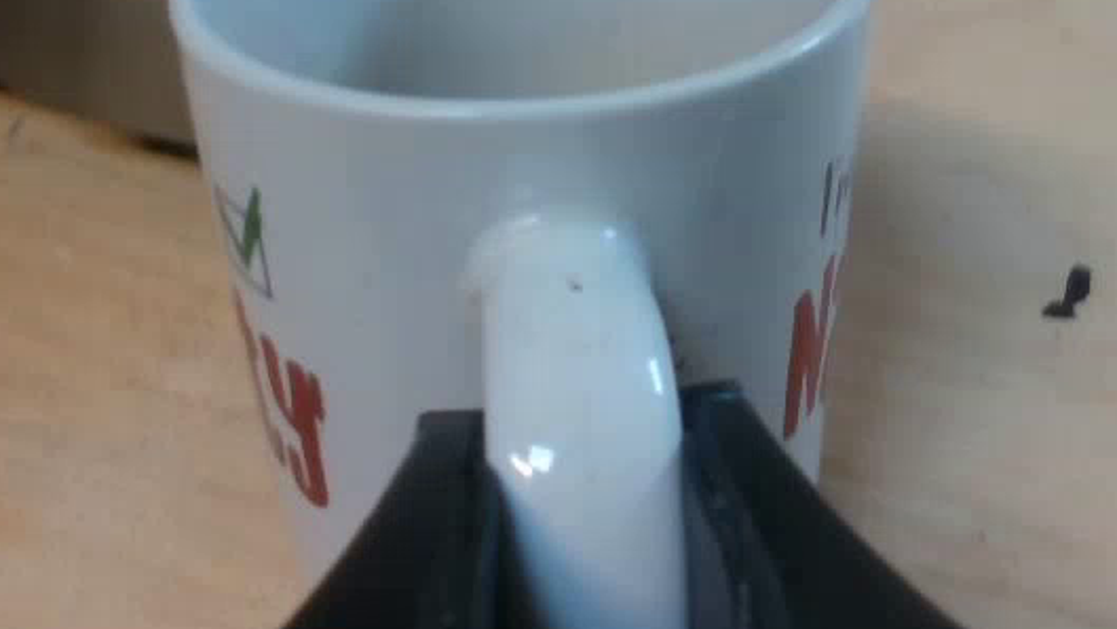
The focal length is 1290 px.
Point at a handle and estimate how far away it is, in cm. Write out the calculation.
Pixel: (579, 383)
Opposite edges: (493, 464), (678, 449)
Apparent size = √((678 − 493)² + (464 − 449)²) = 186 px
Real size ≈ 1.4 cm
Depth = focal length × real size ÷ apparent size = 1290 × 1.4 ÷ 186 = 9.7 cm
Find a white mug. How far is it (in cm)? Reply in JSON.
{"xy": [528, 104], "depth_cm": 12.6}
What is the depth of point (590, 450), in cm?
9.9
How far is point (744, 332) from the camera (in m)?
0.151
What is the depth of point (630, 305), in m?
0.114
